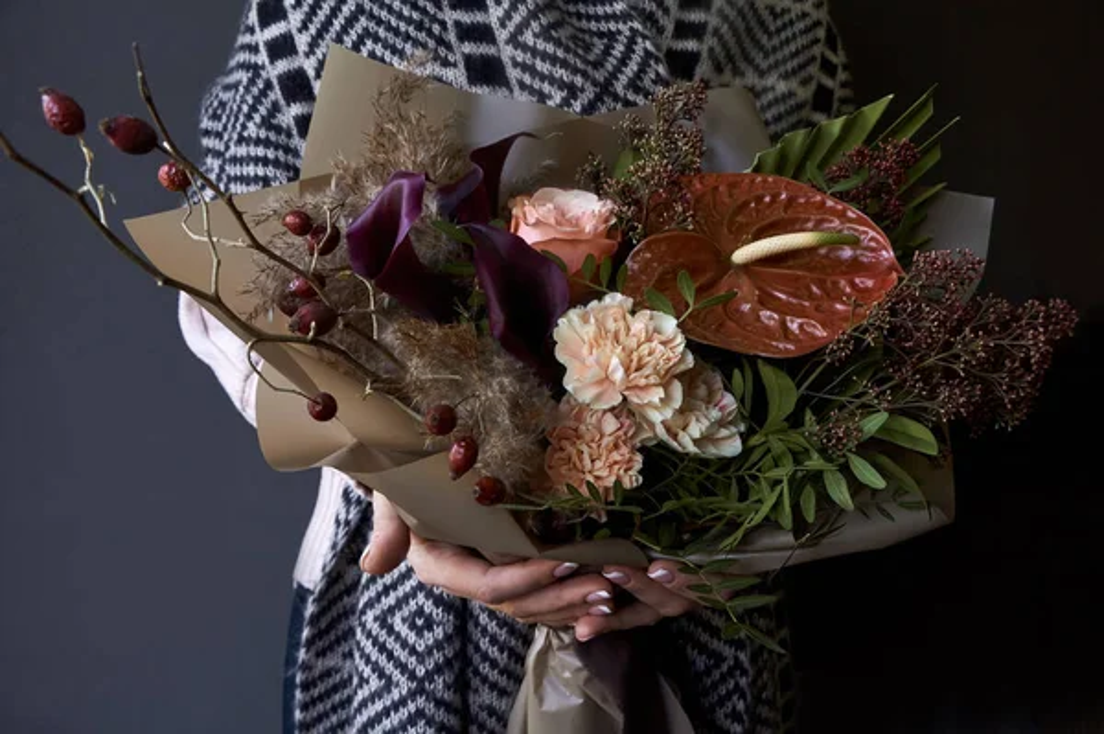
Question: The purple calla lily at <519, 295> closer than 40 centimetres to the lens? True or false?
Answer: False.

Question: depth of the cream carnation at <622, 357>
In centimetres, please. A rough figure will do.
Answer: The camera is separated from the cream carnation at <622, 357> by 70 centimetres.

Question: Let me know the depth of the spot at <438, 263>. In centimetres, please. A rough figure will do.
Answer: The z-distance from the camera to the spot at <438, 263> is 75 centimetres.

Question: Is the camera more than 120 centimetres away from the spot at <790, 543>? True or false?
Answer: False.

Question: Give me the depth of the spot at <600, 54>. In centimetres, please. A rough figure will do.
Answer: From the lens, the spot at <600, 54> is about 95 centimetres away.

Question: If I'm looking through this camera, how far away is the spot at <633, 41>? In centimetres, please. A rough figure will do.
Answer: The range from the camera to the spot at <633, 41> is 94 centimetres.

